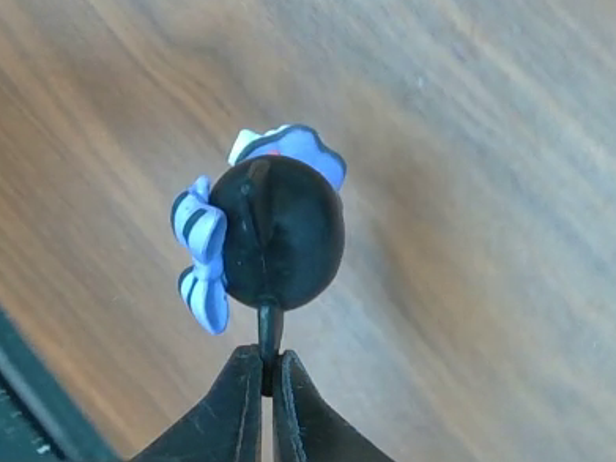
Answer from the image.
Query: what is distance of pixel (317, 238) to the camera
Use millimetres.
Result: About 130 millimetres.
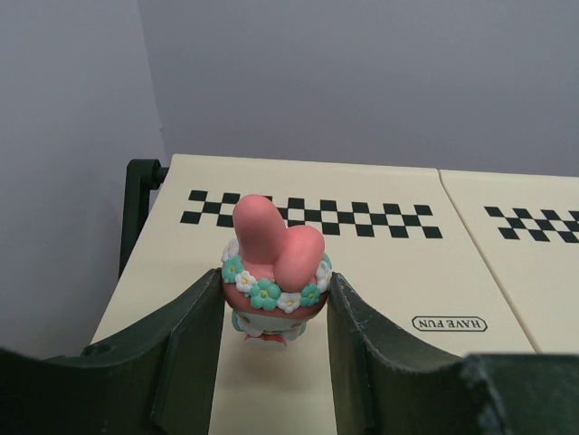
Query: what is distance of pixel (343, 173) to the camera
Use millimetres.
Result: About 297 millimetres.
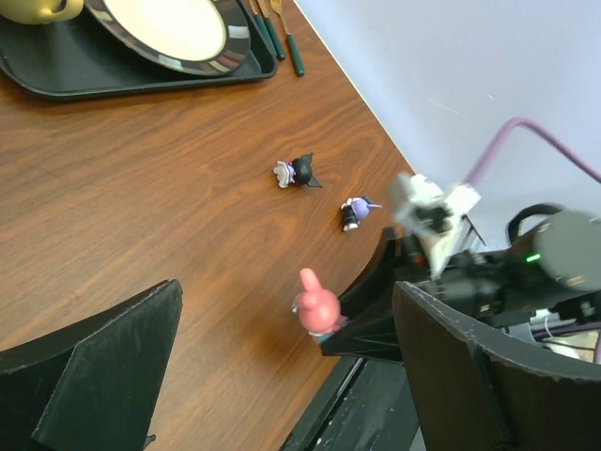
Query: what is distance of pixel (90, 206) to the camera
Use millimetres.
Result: About 338 millimetres.
